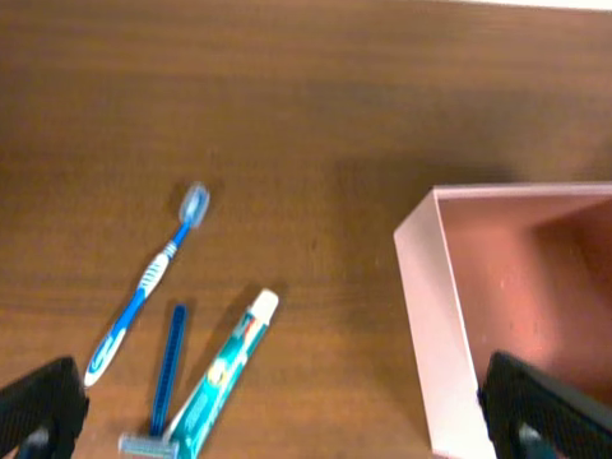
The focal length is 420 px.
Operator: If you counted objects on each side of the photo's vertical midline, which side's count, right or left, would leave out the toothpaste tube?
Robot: right
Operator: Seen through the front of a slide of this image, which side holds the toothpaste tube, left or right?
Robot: left
